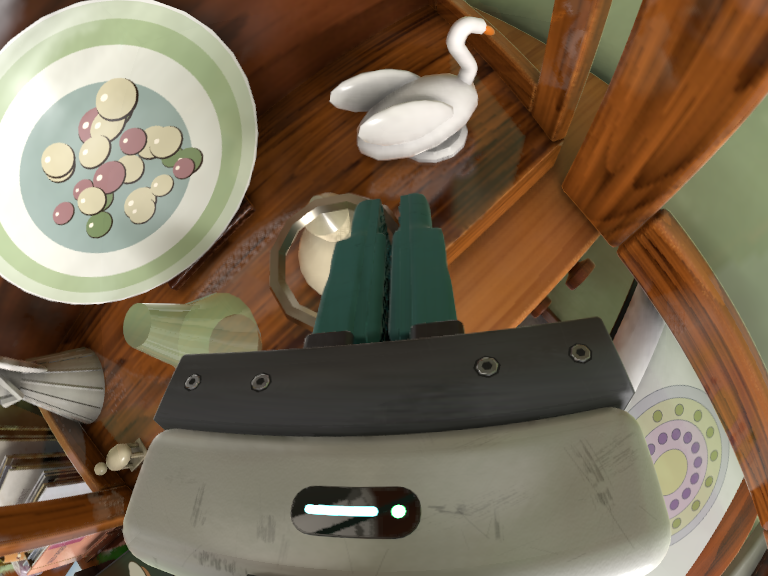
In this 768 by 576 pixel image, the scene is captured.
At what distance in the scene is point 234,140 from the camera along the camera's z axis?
0.713 ft

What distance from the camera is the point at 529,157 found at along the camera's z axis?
0.822 feet

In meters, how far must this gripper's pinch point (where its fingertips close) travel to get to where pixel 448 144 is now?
0.140

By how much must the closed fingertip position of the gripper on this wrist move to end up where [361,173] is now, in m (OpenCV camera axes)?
(-0.023, -0.063, 0.120)

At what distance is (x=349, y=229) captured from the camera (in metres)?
0.221

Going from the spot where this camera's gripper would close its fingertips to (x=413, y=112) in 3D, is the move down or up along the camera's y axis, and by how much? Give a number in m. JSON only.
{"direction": "up", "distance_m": 0.081}

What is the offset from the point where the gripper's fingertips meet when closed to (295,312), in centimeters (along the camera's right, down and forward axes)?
(-4.3, 3.7, 0.2)

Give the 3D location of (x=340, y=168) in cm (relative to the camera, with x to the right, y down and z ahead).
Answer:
(-3.5, -9.5, 27.6)

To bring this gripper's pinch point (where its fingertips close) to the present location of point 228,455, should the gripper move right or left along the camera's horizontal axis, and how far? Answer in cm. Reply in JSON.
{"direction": "left", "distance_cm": 3.2}

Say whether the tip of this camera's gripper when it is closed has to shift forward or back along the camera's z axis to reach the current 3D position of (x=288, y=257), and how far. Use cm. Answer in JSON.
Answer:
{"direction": "forward", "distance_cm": 11.3}

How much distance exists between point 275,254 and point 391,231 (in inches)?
2.16

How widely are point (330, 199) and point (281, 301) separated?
0.052 meters

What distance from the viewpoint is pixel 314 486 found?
0.157 feet

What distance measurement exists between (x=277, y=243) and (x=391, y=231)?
54mm

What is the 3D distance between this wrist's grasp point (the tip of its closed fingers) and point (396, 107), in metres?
0.092

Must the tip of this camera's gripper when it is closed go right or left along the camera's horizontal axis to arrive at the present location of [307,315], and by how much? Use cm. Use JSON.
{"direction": "left", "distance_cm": 3.8}

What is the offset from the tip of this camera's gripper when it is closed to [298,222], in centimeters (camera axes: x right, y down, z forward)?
(-4.5, -0.4, 1.4)

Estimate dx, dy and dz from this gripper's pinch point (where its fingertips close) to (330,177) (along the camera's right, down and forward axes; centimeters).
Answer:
(-4.7, -6.1, 12.4)

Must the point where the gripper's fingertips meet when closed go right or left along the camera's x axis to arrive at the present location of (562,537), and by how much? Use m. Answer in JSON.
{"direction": "right", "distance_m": 0.018}

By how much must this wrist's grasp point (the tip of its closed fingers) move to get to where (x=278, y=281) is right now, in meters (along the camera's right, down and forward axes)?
(-0.053, 0.024, 0.007)
